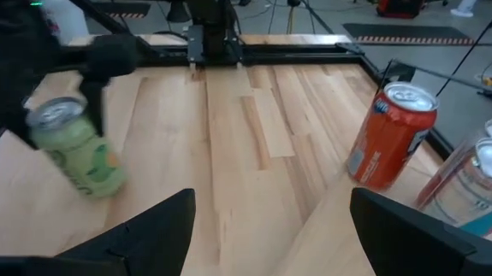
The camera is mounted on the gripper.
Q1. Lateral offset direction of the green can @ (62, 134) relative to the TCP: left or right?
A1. Left, no doubt.

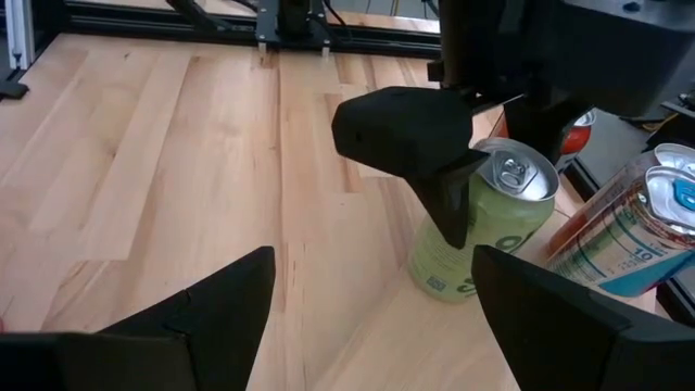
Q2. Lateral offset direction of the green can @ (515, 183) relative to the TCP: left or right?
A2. Right, no doubt.

